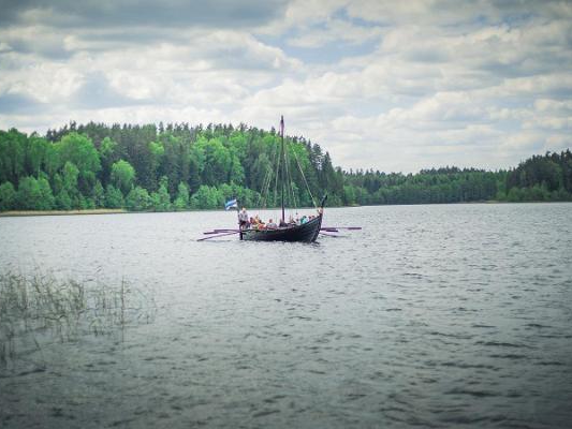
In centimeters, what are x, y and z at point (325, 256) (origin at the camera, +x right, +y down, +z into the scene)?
(292, 312, 4436)

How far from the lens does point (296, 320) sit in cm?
2087

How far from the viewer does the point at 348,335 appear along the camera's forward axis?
1840cm

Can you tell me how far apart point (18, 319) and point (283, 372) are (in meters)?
11.2

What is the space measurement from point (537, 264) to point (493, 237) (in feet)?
86.5

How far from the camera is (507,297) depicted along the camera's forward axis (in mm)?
24865

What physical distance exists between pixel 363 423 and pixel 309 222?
135 feet

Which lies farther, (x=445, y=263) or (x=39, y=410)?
(x=445, y=263)

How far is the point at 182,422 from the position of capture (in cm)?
1155

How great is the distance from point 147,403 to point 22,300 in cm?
1391

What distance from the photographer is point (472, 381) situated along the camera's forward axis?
1364 cm

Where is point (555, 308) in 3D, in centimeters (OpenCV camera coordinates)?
(991, 346, 2219)

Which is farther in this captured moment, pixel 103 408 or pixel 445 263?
pixel 445 263

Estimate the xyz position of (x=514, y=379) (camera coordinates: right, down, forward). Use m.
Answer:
(5.23, 3.77, 13.80)

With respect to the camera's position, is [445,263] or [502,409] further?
[445,263]

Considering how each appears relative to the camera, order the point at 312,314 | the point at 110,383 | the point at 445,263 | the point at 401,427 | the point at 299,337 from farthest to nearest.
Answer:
the point at 445,263 → the point at 312,314 → the point at 299,337 → the point at 110,383 → the point at 401,427

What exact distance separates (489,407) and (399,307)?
36.2 feet

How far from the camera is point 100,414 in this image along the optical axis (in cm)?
1195

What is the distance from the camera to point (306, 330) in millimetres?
19091

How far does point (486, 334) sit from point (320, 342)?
511cm

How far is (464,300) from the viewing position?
24265 millimetres

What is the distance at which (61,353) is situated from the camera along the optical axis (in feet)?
54.5

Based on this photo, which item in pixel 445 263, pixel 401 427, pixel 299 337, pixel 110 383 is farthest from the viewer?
pixel 445 263
